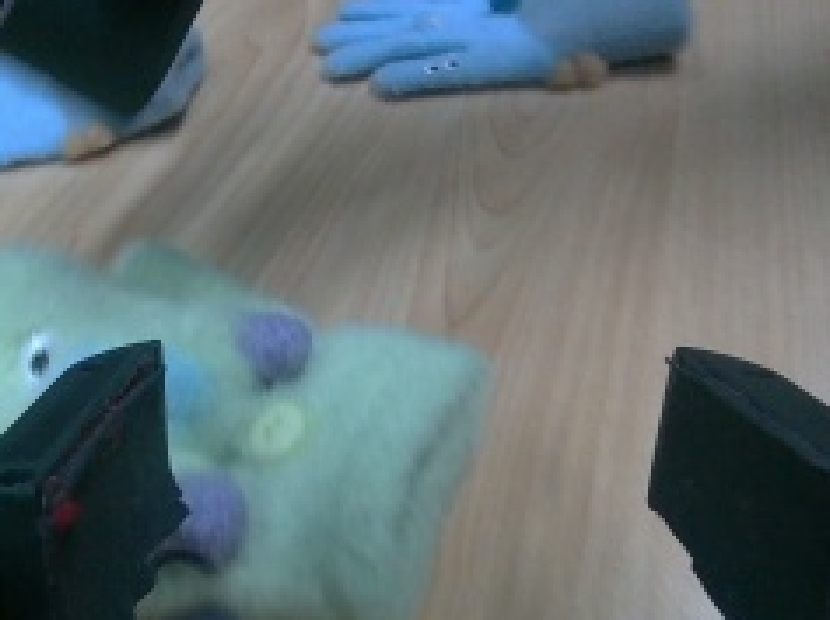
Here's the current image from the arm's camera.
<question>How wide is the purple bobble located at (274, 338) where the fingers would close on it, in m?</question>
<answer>0.013 m</answer>
